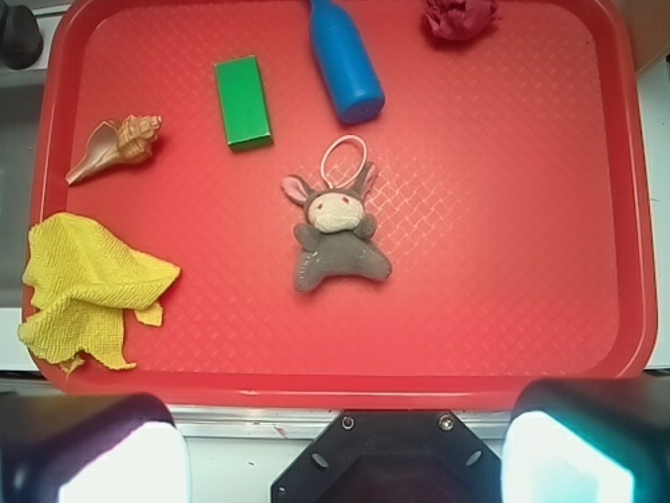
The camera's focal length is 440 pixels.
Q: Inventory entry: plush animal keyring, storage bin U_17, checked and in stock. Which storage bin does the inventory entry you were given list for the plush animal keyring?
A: The plush animal keyring is listed in storage bin U_17.
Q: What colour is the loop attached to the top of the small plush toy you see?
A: Pale pink or white
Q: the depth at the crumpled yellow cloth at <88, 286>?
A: About 0.274 m
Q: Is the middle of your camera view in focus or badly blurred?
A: Reasonably in focus
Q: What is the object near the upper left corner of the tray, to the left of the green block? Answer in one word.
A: Seashell
